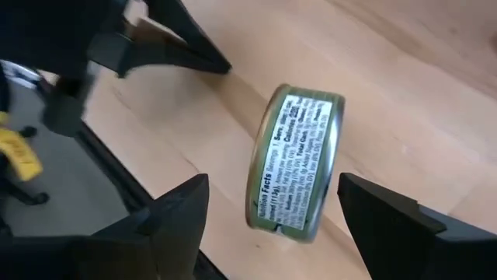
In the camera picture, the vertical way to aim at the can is up.
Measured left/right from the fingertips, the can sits 0.5 cm to the right.
